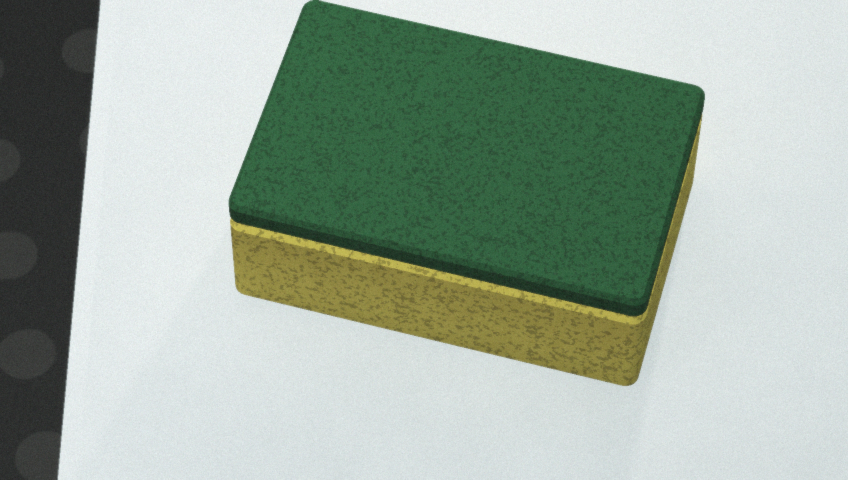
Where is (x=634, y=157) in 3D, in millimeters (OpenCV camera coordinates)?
(43, -17, 617)

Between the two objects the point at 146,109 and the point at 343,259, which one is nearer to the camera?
the point at 343,259

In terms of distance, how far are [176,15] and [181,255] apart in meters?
0.065

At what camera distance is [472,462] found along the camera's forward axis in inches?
24.25

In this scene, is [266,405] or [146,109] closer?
[266,405]

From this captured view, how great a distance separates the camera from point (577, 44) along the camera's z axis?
2.220 feet

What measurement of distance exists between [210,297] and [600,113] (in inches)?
3.61

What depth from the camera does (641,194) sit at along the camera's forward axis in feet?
2.009

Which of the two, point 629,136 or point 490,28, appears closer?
point 629,136

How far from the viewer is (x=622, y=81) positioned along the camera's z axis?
0.628m

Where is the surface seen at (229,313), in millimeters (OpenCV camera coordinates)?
(-41, 16, 636)

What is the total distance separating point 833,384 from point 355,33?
125 mm

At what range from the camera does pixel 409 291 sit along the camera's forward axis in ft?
2.024

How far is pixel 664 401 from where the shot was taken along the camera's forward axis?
2.049 ft

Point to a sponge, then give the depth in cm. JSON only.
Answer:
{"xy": [466, 191], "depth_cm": 61.2}

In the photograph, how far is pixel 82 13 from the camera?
1301 mm

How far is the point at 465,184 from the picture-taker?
613 millimetres

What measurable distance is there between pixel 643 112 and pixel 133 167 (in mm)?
115
